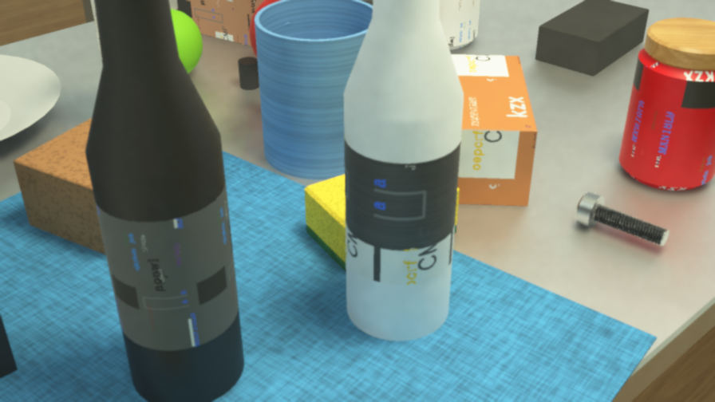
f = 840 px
| farther from viewpoint the box located at column 591, row 35 vs the mug located at column 307, row 81 | the box |
| the cap located at column 248, row 73 / the jar located at column 673, row 107 distance | 35.8 cm |
| depth margin the cap located at column 248, row 73 over the spot at column 360, row 233 | 29.8 cm |
| the jar located at column 673, row 107 camera range | 56.5 cm |
| more distant: the spot at column 241, row 108 or the spot at column 358, row 367 | the spot at column 241, row 108 |
